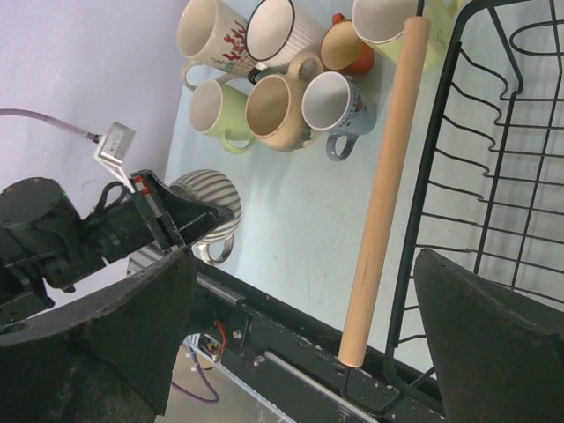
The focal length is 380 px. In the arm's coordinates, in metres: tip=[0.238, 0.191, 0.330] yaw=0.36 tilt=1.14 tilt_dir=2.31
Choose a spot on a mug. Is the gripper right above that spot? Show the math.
Mug: at (339, 112)
Going straight down, the gripper lands at: (495, 255)
Gap right in the image ≈ -0.148 m
Gap up in the image ≈ 0.170 m
Image right, in the arm's axes = (cos(yaw), sin(yaw)) = (cos(0.36), sin(0.36)) = (0.936, 0.352)
Image up, in the arm's axes = (-sin(yaw), cos(yaw)) = (-0.352, 0.936)
Move = gap right × image right + gap up × image up = -0.148 × (0.936, 0.352) + 0.170 × (-0.352, 0.936) = (-0.198, 0.107) m
Target = tip + move = (0.238, 0.191) + (-0.198, 0.107) = (0.040, 0.298) m
Length of the move = √((-0.198)² + 0.107²) = 0.225 m
Lined up (within 0.02 m)? 0.225 ≥ 0.02, so no
